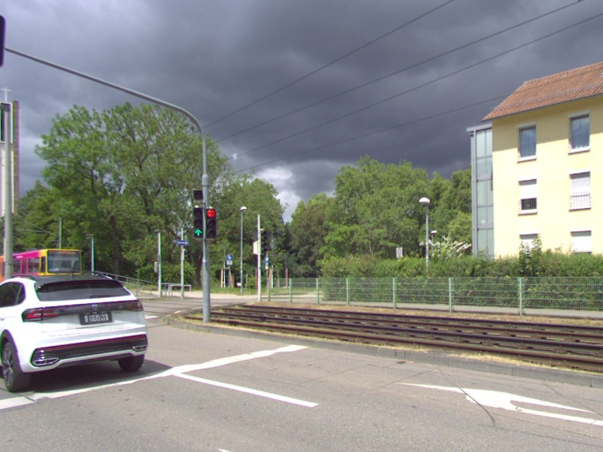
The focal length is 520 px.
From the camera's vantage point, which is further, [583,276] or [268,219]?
[268,219]

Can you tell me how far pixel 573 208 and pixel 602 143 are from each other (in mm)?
3035

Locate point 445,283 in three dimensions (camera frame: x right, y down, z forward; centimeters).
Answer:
(554, 215, 1923)

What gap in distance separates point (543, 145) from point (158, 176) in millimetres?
35021

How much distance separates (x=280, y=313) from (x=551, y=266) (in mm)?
9357

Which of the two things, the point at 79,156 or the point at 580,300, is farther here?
the point at 79,156

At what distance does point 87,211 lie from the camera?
161 feet

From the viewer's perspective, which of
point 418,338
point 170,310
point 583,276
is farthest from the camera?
point 583,276

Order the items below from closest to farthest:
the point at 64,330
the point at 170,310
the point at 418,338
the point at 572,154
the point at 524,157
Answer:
the point at 64,330 → the point at 170,310 → the point at 418,338 → the point at 572,154 → the point at 524,157

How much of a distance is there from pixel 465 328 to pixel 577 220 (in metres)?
13.5

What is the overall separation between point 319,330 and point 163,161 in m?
49.2

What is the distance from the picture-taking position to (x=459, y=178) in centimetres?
7522

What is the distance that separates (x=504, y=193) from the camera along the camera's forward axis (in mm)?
25387

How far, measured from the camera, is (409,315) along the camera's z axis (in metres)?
17.0

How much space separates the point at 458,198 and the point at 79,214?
44.3m

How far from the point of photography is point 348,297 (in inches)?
923

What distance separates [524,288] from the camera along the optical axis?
14.3 m

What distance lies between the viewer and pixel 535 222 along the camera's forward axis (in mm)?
24018

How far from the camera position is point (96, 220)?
49613 millimetres

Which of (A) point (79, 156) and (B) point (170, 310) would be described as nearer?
(B) point (170, 310)

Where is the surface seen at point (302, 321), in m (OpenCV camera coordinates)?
(0.05, 3.12, 17.20)

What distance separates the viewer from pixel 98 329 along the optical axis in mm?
6270

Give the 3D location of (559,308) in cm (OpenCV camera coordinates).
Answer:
(827, 257, 1562)
